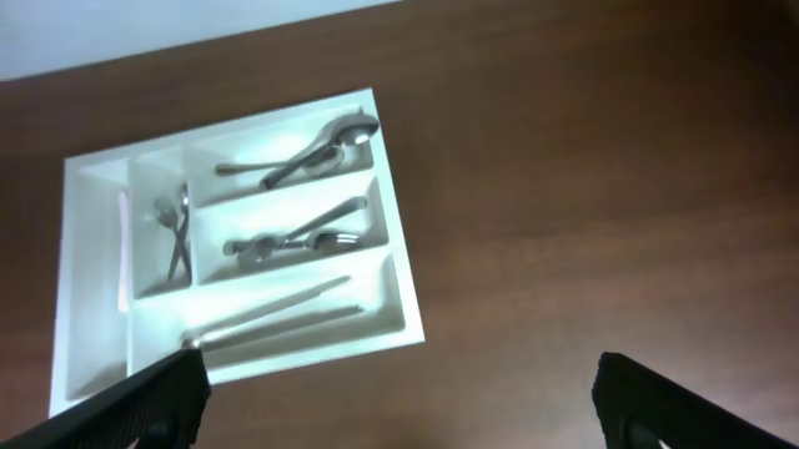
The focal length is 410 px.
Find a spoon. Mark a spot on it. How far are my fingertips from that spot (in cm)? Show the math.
Where the fingertips would meet: pixel (395, 371), depth ~ 9.5 cm
Spoon: pixel (351, 135), depth ~ 53.6 cm
Ahead = object depth - fingertip depth = 53.6 - 9.5 = 44.1 cm
Right of the fingertips ~ -5.9 cm
Down from the fingertips ~ -15.1 cm
Total distance = sqrt(ahead**2 + right**2 + down**2) = sqrt(44.1**2 + (-5.9)**2 + (-15.1)**2) = 47.0 cm
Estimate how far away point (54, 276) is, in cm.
56.2
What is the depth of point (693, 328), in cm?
46.7
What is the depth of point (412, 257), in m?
0.523
